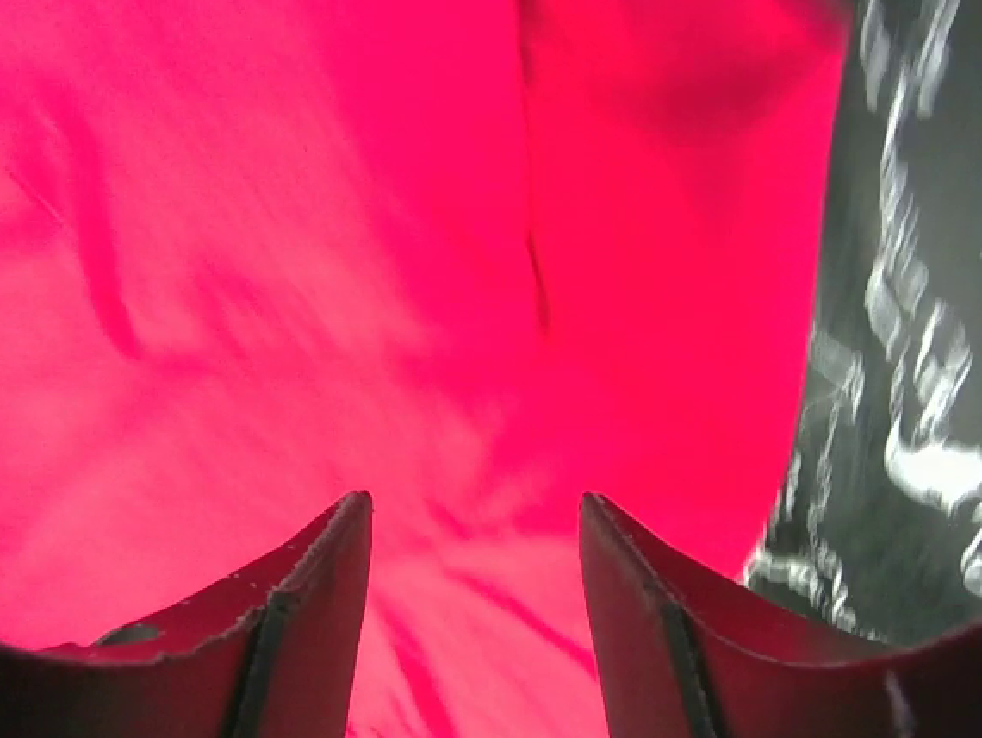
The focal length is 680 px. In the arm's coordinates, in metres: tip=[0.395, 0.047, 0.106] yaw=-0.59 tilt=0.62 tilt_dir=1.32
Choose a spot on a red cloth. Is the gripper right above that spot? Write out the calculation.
Red cloth: pixel (229, 297)
Spot straight below the gripper: (536, 402)
Gap right in the image ≈ -0.113 m
Gap up in the image ≈ 0.035 m
Image right, in the arm's axes = (cos(yaw), sin(yaw)) = (cos(-0.59), sin(-0.59)) = (0.831, -0.556)
Image up, in the arm's axes = (-sin(yaw), cos(yaw)) = (0.556, 0.831)
Move = gap right · image right + gap up · image up = -0.113 · (0.831, -0.556) + 0.035 · (0.556, 0.831) = (-0.074, 0.092) m
Target = tip + move = (0.395, 0.047) + (-0.074, 0.092) = (0.321, 0.139) m
Distance to move = √((-0.074)² + 0.092²) = 0.118 m
Lined up (within 0.02 m)? 0.118 ≥ 0.02, so no
